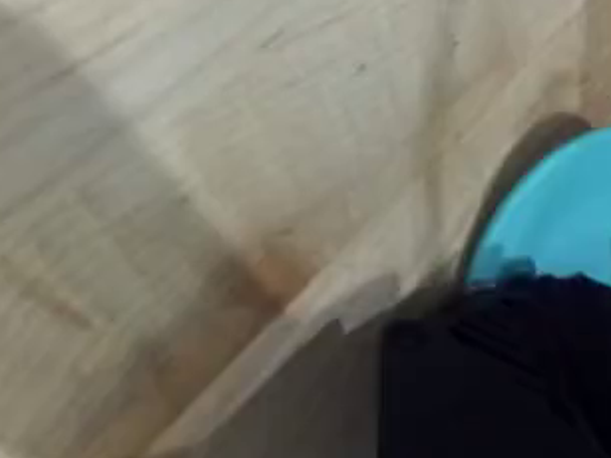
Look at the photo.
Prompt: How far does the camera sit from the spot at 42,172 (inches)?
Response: Approx. 4.1 in

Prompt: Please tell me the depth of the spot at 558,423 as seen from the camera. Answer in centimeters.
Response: Approx. 13.4 cm

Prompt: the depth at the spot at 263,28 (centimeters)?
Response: Approx. 12.9 cm

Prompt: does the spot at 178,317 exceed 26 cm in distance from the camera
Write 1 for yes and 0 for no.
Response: 0

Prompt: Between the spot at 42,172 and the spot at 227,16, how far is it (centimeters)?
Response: Approx. 4.1 cm

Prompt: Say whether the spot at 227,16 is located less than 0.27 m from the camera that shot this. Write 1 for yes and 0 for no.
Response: 1

